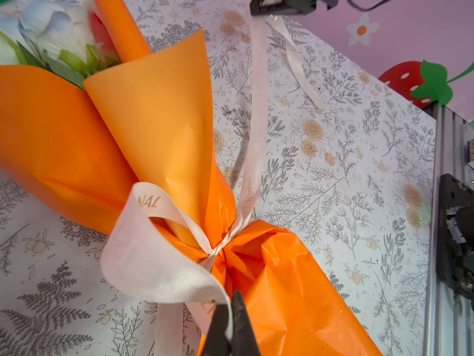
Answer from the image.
Q: lateral offset of the bouquet at (x=246, y=258) from the end effector's fingertips. Answer in millimetres.
16 mm to the right
How far ahead of the fingertips is the bouquet at (x=246, y=258), measured along the gripper's pointing direction?
a: 118 mm
b: 76 mm
c: 182 mm
b
